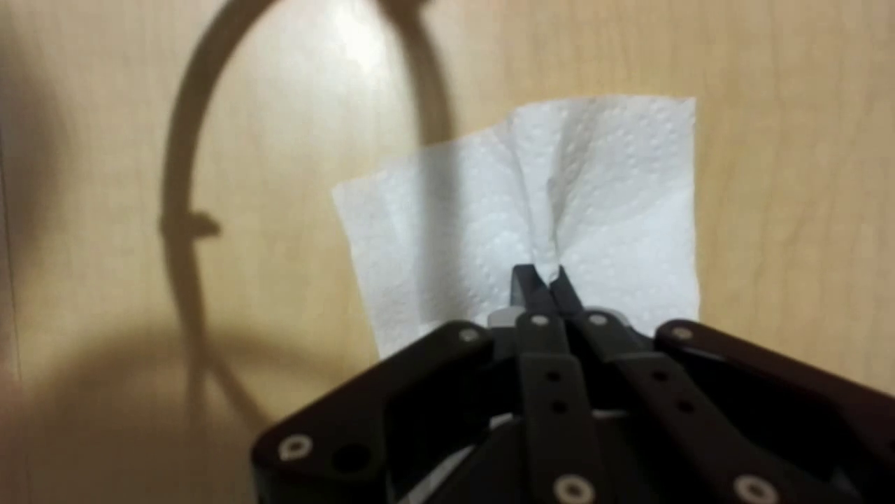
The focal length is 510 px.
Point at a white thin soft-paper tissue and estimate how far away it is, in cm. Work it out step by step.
Location: (557, 190)
Edges: (348, 238), (692, 209)
Apparent span = sqrt((692 - 348)^2 + (238 - 209)^2) = 345 px
True span: about 11.4 cm
Distance = focal length * true span / apparent span = 510 * 11.4 / 345 = 16.9 cm
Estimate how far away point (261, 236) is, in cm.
17.7
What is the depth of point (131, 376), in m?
0.178
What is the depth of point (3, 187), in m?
0.178
